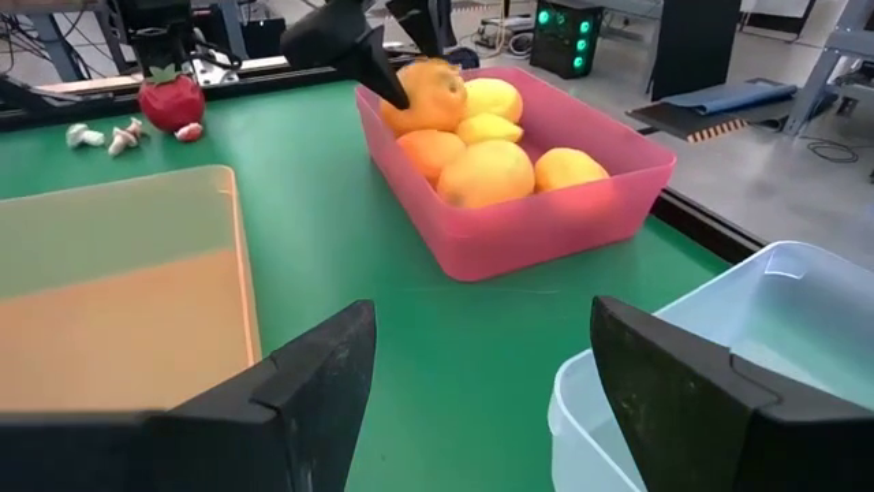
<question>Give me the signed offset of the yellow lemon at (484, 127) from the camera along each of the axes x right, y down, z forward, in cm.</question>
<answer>(4.5, -10.8, 41.1)</answer>
